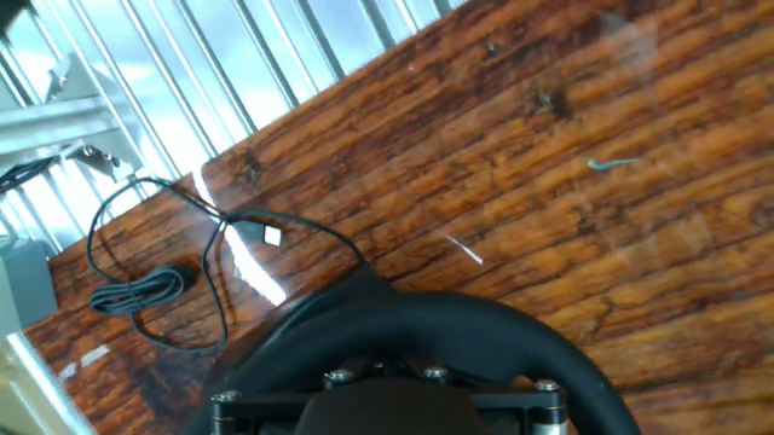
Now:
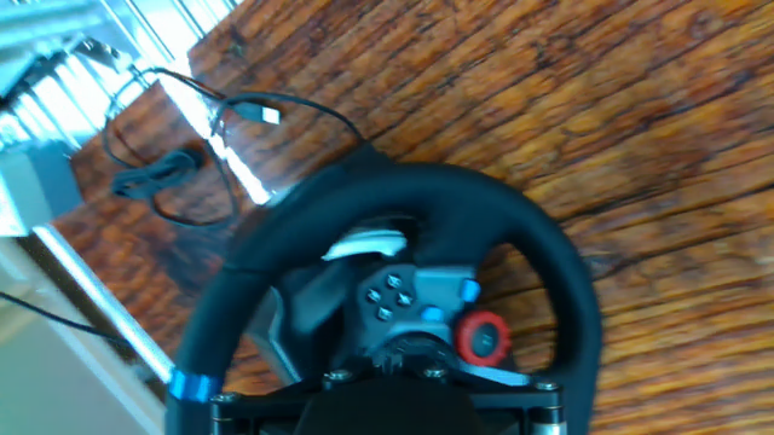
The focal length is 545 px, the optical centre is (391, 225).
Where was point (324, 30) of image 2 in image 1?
[348, 167]
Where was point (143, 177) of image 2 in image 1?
[126, 293]
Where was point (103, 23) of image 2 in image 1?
[107, 129]
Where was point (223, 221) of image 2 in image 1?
[210, 347]
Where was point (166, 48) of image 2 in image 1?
[172, 162]
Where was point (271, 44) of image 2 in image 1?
[289, 173]
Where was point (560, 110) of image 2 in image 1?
[602, 279]
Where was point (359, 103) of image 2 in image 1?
[377, 243]
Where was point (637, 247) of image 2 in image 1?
[686, 433]
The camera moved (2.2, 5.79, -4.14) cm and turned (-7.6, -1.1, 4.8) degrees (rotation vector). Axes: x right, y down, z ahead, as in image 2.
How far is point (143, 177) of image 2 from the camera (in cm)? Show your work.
In image 1: (126, 293)
Lens distortion: small
Without the rotation = (126, 293) rotated by (7.6, 1.1, -4.8) degrees = (145, 241)
Shift in y = 241 − 177 = 64 px
Pixels from centre = 241 − 225 = 16 px
Depth = (focal length × move down − pixels from centre × move ahead) ÷ shift = (545 × 5.79 − 16 × (-4.14)) ÷ 64 = (3155.55 − (-66.24)) ÷ 64 = 3221.79 ÷ 64 = 50.3 cm
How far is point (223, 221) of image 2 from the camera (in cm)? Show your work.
In image 1: (210, 347)
Lens distortion: small
Without the rotation = (210, 347) rotated by (7.6, 1.1, -4.8) degrees = (233, 286)
Shift in y = 286 − 221 = 65 px
Pixels from centre = 286 − 225 = 61 px
Depth = (focal length × move down − pixels from centre × move ahead) ÷ shift = (545 × 5.79 − 61 × (-4.14)) ÷ 65 = (3155.55 − (-252.54)) ÷ 65 = 3408.09 ÷ 65 = 52.4 cm
